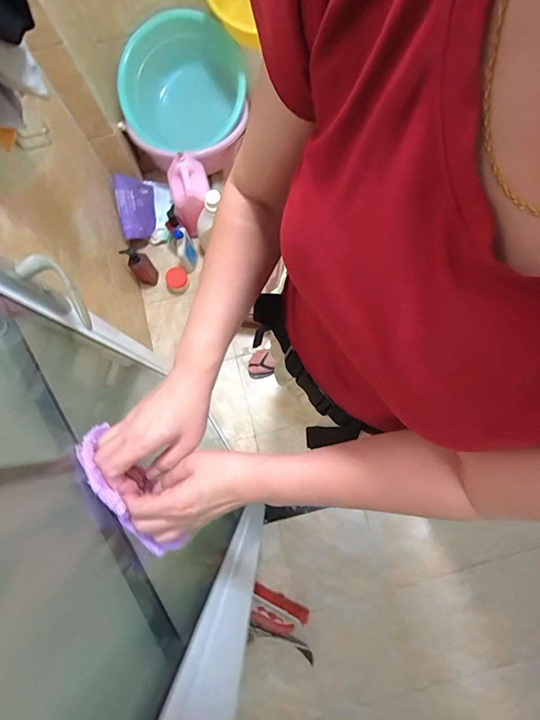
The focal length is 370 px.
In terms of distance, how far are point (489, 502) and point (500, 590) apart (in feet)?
4.094

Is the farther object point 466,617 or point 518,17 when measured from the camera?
point 466,617

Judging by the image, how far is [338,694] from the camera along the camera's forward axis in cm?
115.0

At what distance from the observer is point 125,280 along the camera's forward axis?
46.77 inches

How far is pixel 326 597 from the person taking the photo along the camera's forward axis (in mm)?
1174

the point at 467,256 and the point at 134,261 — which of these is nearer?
the point at 467,256

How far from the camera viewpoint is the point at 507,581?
1185mm

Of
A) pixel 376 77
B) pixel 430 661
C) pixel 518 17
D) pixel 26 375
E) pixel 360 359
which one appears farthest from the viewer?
pixel 430 661

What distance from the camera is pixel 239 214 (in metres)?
0.356

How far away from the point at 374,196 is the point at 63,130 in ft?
3.776

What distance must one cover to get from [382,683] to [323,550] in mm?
411

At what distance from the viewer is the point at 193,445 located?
0.364m

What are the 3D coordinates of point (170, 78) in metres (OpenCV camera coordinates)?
(-0.356, -1.008, 1.318)

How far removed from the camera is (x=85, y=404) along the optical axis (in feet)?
3.847

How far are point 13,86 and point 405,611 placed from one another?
159.4cm

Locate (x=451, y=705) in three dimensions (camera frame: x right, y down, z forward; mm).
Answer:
(548, 1041, 1108)

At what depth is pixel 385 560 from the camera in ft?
3.998

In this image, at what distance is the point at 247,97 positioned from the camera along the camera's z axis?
1.268 meters

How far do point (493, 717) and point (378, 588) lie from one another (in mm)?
463

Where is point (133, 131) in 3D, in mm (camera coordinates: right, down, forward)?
(-485, -807, 1302)

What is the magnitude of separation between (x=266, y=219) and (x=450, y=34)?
228 mm

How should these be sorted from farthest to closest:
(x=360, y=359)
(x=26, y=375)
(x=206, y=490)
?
1. (x=26, y=375)
2. (x=206, y=490)
3. (x=360, y=359)

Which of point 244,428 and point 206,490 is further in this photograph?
point 244,428
